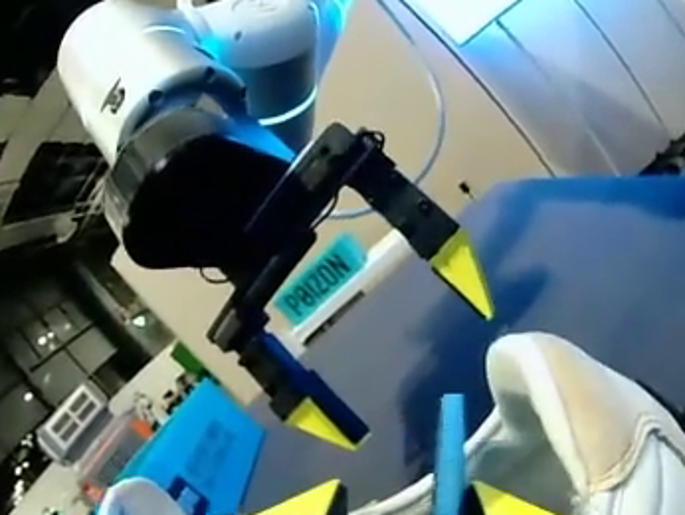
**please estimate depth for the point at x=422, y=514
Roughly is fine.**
12 cm

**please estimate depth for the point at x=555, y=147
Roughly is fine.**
186 cm

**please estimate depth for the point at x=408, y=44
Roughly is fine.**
187 cm

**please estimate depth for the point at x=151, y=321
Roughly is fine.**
673 cm

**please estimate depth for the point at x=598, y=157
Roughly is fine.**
184 cm

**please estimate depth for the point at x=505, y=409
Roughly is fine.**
11 cm

